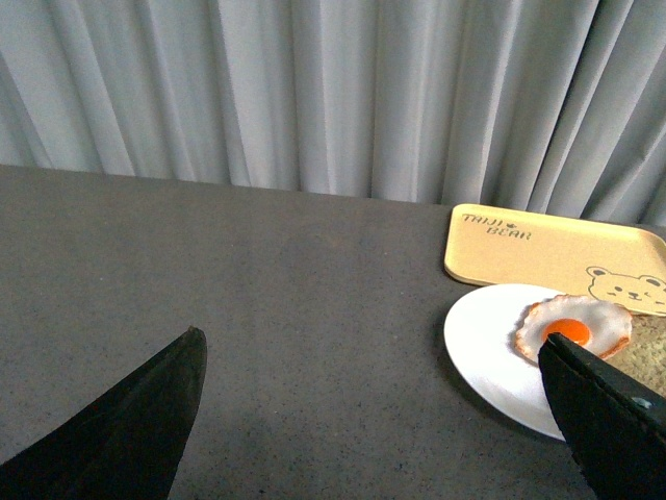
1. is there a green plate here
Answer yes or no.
No.
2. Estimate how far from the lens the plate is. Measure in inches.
It's roughly 17.1 in from the lens.
